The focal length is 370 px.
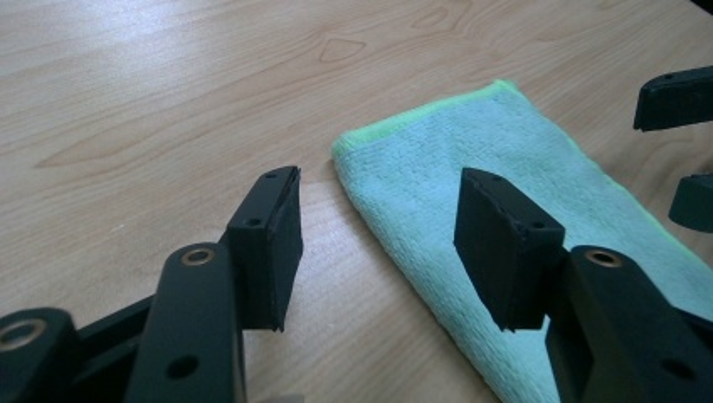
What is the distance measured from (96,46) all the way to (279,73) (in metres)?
0.080

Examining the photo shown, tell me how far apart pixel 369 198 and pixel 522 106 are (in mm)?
107

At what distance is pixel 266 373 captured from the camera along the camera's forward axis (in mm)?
113

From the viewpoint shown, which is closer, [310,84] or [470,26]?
[310,84]

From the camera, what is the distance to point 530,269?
0.245 feet

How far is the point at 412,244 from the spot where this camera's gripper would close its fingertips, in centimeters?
3.8

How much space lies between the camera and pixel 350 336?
0.407ft

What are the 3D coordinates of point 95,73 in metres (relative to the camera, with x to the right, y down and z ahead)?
(-0.111, -0.055, 0.153)

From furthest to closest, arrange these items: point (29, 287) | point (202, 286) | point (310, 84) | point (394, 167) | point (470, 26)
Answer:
point (470, 26), point (310, 84), point (394, 167), point (29, 287), point (202, 286)

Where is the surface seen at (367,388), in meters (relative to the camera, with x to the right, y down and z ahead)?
(0.004, 0.061, 0.118)

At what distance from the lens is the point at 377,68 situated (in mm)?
193

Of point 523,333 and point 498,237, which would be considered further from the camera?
point 523,333

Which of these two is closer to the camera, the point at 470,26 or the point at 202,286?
the point at 202,286

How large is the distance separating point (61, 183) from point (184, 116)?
0.050 metres

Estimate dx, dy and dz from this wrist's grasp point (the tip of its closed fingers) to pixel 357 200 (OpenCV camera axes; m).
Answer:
(-0.004, 0.004, 0.036)

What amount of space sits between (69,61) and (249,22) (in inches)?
3.23

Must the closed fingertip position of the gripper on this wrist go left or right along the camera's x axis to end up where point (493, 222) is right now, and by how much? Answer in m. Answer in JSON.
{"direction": "right", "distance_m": 0.027}

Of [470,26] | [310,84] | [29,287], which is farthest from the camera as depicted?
[470,26]

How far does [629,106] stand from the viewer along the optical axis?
0.746 ft

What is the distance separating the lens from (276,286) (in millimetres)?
80

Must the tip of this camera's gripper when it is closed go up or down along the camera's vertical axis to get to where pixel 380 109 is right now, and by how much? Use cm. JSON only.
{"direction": "up", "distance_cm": 4.0}

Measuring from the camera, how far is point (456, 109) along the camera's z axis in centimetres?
17.7

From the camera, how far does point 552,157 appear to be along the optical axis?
6.94 inches

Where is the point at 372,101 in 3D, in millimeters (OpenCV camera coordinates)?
(8, -50, 180)

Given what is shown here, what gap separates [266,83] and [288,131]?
0.030 meters

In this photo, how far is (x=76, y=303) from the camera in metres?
0.111

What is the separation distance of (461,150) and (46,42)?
0.187 meters
